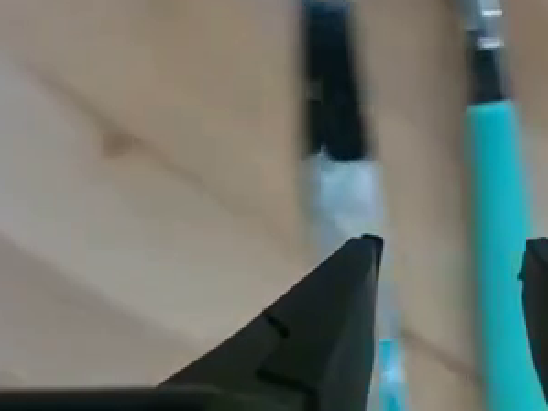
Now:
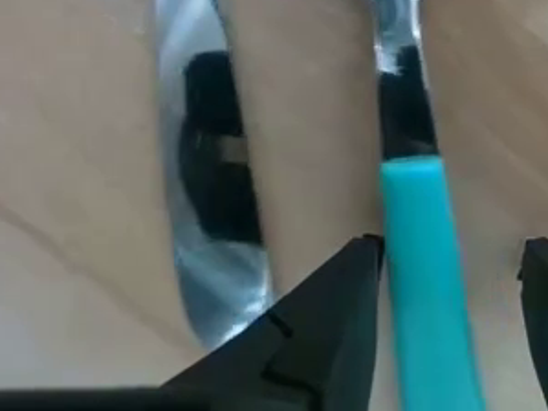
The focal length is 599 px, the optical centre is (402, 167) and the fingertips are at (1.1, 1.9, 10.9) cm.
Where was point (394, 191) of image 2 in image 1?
[477, 128]
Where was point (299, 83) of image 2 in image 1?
[402, 55]
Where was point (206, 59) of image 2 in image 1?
[330, 48]
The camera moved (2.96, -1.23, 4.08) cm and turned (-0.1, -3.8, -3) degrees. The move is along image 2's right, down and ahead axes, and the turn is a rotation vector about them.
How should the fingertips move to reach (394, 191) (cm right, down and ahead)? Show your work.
Match in image 1: (477, 128)
Lens distortion: small
Without the rotation = (477, 128) rotated by (0.1, 3.8, 3) degrees = (520, 132)
Disparity in x = 520 - 394 = 126 px
Pixels from centre = 520 - 402 = 118 px
Depth = (focal length × move right - pixels from centre × move ahead) / disparity = (599 × 2.96 - 118 × 4.08) / 126 = (1773.04 - 481.44) / 126 = 1291.6 / 126 = 10.3 cm
Right of the camera = (x - centre x) × depth / focal length = (394 - 402) × 10.3 / 599 = -0.1 cm
Down from the camera = (y - centre y) × depth / focal length = (191 - 167) × 10.3 / 599 = 0.4 cm
From the fingertips = (right, down, depth) - fingertips = (-0.1, 0.4, 10.3) - (1.1, 1.9, 10.9) = (-1.2, -1.5, -0.6) cm
Between the fingers? maybe
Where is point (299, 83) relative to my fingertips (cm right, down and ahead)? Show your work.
Match in image 1: (402, 55)
Lens distortion: small
Without the rotation = (402, 55) rotated by (0.1, 3.8, 3) degrees = (448, 55)
Disparity in x = 448 - 299 = 149 px
Pixels from centre = 448 - 402 = 46 px
Depth = (focal length × move right - pixels from centre × move ahead) / disparity = (599 × 2.96 - 46 × 4.08) / 149 = (1773.04 - 187.68) / 149 = 1585.36 / 149 = 10.6 cm
Right of the camera = (x - centre x) × depth / focal length = (299 - 402) × 10.6 / 599 = -1.8 cm
Down from the camera = (y - centre y) × depth / focal length = (83 - 167) × 10.6 / 599 = -1.5 cm
From the fingertips = (right, down, depth) - fingertips = (-1.8, -1.5, 10.6) - (1.1, 1.9, 10.9) = (-2.9, -3.4, -0.3) cm
Between the fingers? no
